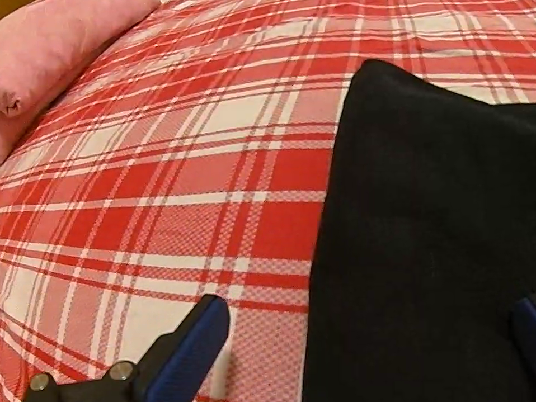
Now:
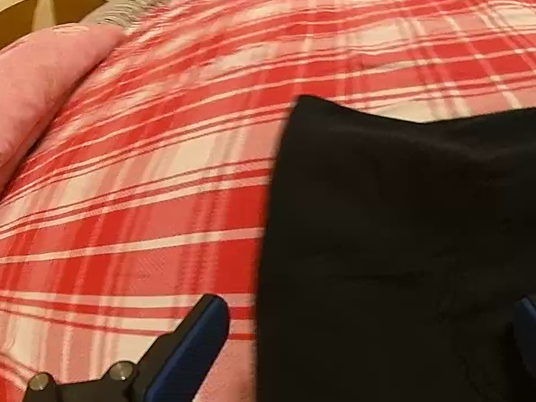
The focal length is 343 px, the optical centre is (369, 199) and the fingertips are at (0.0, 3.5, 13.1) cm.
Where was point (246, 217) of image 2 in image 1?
[297, 179]
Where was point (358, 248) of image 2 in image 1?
[438, 215]
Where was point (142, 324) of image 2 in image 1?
[163, 286]
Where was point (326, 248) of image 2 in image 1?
[401, 213]
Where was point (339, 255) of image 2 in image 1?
[416, 221]
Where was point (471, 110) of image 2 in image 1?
[534, 100]
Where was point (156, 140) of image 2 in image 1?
[194, 97]
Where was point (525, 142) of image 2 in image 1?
out of view
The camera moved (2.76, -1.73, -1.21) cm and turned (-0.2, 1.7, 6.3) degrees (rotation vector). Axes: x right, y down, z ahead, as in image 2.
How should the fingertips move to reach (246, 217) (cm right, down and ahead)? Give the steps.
Same point in image 1: (297, 179)
Lens distortion: too large to triangulate
Depth ~ 19.4 cm
Right of the camera ~ -7.3 cm
Down from the camera ~ 1.0 cm
From the fingertips = (right, down, depth) - fingertips = (-7.3, 1.0, 19.4) - (0.0, 3.5, 13.1) = (-7.3, -2.5, 6.3) cm
Would closing now pinch that exact spot? no
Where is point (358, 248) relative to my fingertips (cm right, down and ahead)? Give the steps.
Same point in image 1: (438, 215)
Lens distortion: small
Without the rotation = (438, 215) rotated by (0.2, -1.7, -6.3) degrees = (429, 207)
Disparity in x = 429 - 358 = 71 px
Pixels from centre = 429 - 369 = 60 px
Depth = (focal length * move right - pixels from centre * move ahead) / disparity = (343 * 2.76 - 60 * (-1.21)) / 71 = (946.68 - (-72.6)) / 71 = 1019.28 / 71 = 14.4 cm
Right of the camera = (x - centre x) * depth / focal length = (358 - 369) * 14.4 / 343 = -0.5 cm
Down from the camera = (y - centre y) * depth / focal length = (248 - 199) * 14.4 / 343 = 2.1 cm
From the fingertips = (right, down, depth) - fingertips = (-0.5, 2.1, 14.4) - (0.0, 3.5, 13.1) = (-0.5, -1.4, 1.3) cm
Would closing now pinch that exact spot? no
